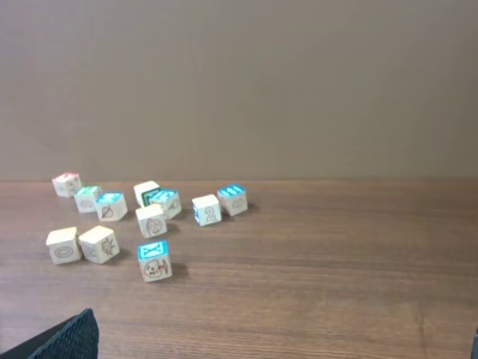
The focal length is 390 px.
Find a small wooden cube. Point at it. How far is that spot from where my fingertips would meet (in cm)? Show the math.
Where the fingertips would meet: pixel (285, 335), depth ~ 9.5 cm
Small wooden cube: pixel (99, 241), depth ~ 44.7 cm
Ahead = object depth - fingertip depth = 44.7 - 9.5 = 35.2 cm
Right of the fingertips ~ -21.5 cm
Down from the fingertips ~ 2.3 cm
Distance = sqrt(ahead**2 + right**2 + down**2) = sqrt(35.2**2 + (-21.5)**2 + 2.3**2) = 41.3 cm
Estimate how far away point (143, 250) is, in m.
0.422
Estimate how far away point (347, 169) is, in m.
0.636
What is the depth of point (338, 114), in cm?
59.6
